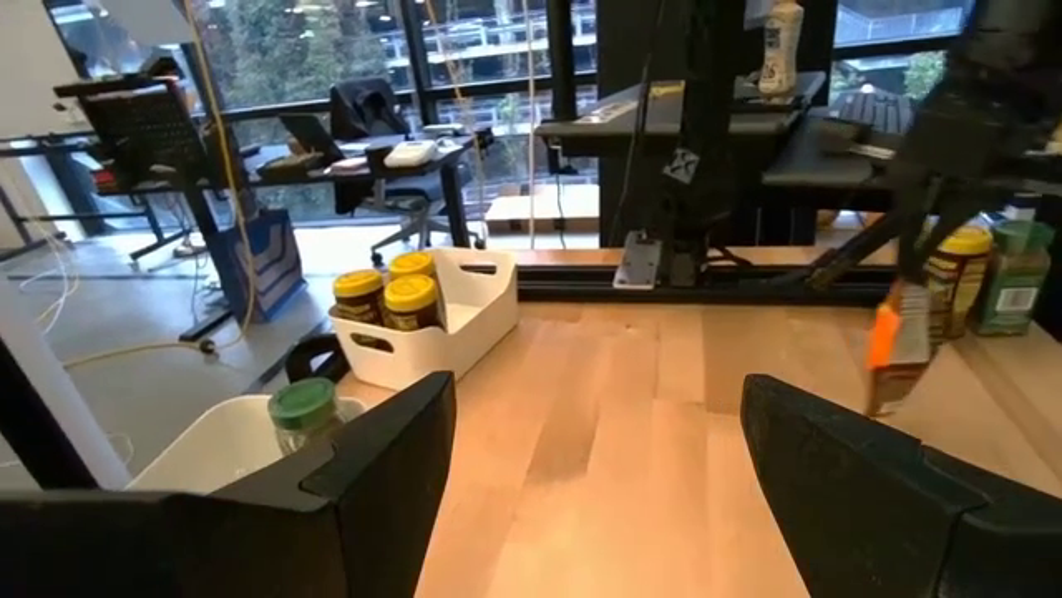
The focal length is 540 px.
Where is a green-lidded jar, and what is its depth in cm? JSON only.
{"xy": [1019, 264], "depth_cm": 49.5}
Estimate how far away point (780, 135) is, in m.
0.854
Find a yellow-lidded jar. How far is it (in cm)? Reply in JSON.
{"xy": [410, 293], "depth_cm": 50.5}
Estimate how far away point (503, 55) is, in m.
3.292
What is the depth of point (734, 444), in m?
0.436
